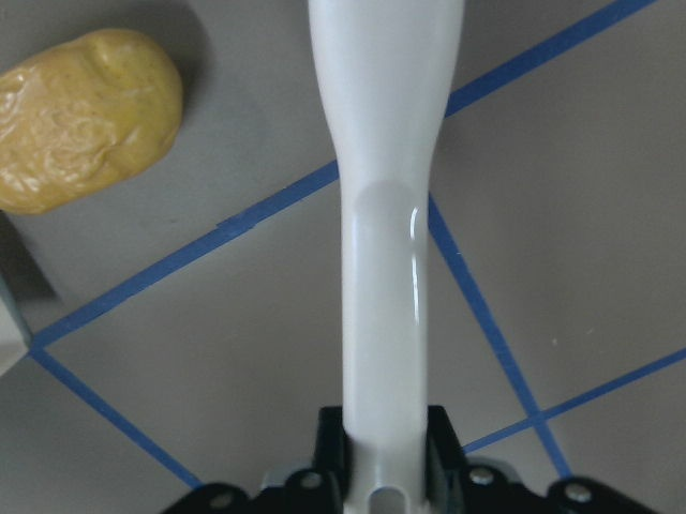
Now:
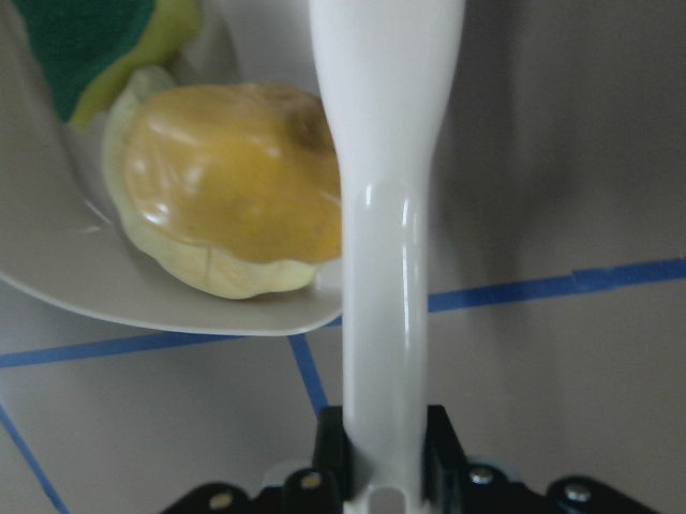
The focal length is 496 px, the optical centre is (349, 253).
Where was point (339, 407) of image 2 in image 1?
on the gripper
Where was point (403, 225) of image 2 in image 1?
moved
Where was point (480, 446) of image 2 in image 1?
[236, 381]
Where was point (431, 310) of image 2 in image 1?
[137, 292]
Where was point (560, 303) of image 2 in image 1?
[228, 255]
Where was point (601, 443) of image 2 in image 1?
[317, 346]
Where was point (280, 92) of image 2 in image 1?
out of view
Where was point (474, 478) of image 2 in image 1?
on the gripper
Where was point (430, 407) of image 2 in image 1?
on the gripper
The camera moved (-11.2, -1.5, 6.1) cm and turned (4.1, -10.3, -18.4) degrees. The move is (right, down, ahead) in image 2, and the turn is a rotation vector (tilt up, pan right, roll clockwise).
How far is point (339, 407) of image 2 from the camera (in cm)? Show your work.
Match in image 1: it moves with the camera, so can't triangulate
Estimated depth ~ 15.7 cm
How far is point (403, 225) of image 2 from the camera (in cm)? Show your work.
Match in image 1: it moved, so can't triangulate
Estimated depth ~ 12.3 cm
